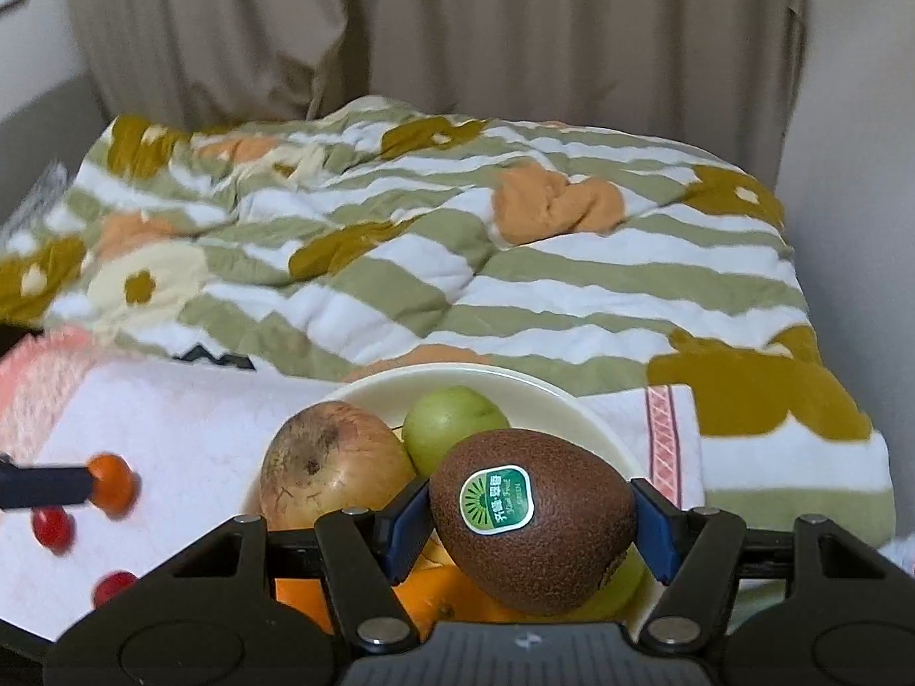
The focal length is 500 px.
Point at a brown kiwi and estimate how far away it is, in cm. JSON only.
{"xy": [540, 568], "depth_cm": 11.0}
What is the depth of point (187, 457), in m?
0.257
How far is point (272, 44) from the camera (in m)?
0.953
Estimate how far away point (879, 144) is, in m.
0.605
